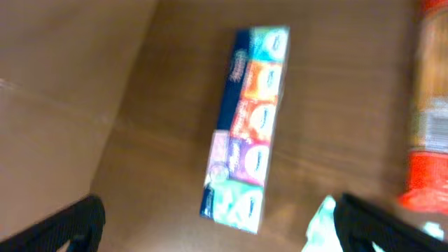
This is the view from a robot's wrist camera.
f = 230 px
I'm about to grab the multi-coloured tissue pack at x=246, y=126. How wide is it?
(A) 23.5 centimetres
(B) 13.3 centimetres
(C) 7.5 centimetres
C
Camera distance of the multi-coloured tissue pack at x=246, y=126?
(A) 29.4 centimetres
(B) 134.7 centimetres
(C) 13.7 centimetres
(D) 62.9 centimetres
A
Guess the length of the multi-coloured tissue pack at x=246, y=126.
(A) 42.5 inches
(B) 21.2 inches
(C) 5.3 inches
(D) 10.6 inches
D
